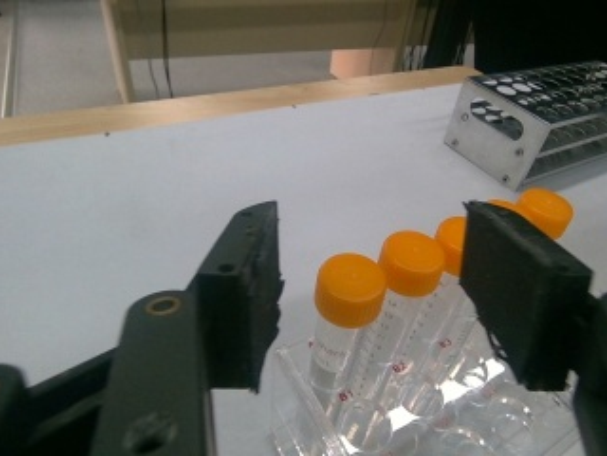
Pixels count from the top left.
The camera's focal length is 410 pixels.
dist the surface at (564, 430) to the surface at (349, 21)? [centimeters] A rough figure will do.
Around 173 centimeters.

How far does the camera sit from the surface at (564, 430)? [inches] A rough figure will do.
8 inches or so.

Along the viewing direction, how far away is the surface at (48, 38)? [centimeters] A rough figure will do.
It's 250 centimeters away.

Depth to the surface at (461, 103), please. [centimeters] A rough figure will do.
That's 41 centimeters.

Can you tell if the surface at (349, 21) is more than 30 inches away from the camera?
Yes

